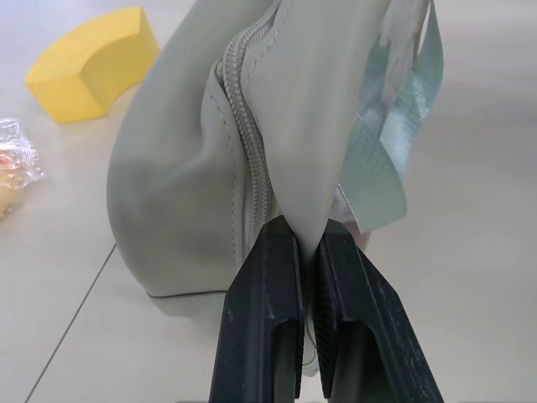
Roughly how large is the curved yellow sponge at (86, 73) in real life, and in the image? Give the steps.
Real size ≈ 13.2 cm
Edge pixels: (43, 106), (149, 27)
Size in pixels = sqrt((149 - 43)^2 + (106 - 27)^2) = 132 px
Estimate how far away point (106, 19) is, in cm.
32.3
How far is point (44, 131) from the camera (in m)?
0.322
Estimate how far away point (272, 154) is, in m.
0.081
